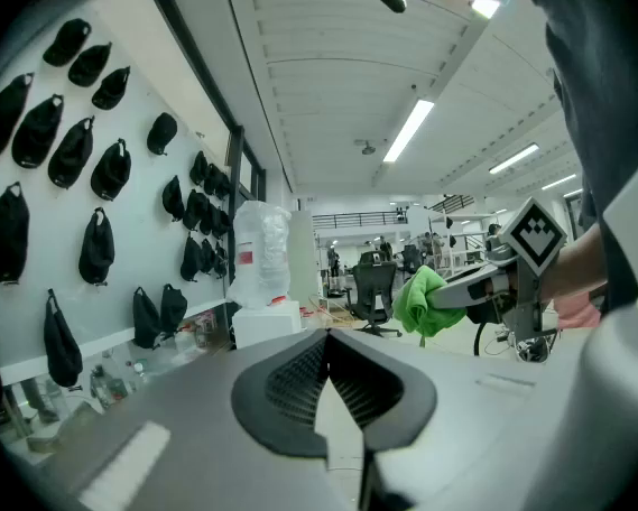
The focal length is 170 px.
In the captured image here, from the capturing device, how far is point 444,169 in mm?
3104

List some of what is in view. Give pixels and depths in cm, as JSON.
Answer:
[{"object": "dispenser", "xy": [265, 322], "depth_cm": 68.5}]

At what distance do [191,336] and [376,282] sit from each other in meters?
1.822

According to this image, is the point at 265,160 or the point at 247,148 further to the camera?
the point at 265,160

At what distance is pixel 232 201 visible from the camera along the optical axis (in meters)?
1.413

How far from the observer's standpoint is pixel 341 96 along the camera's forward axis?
1499 millimetres

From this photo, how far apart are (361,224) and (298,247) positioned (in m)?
2.858

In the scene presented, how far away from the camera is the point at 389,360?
0.069 m

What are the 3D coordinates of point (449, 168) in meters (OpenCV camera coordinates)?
(3.039, -2.010, 3.028)

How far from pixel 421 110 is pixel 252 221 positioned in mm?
2119

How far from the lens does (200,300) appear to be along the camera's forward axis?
1.011 meters

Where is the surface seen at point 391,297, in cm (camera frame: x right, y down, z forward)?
(85.7, 50.6, 187.4)

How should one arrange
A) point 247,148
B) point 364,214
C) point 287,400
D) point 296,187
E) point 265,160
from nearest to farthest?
1. point 287,400
2. point 247,148
3. point 265,160
4. point 296,187
5. point 364,214

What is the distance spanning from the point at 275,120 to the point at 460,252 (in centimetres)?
429.5

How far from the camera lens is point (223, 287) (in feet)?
4.379

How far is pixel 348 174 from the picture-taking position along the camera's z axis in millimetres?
3519

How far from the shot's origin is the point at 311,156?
9.002ft

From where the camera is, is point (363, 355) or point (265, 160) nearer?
point (363, 355)
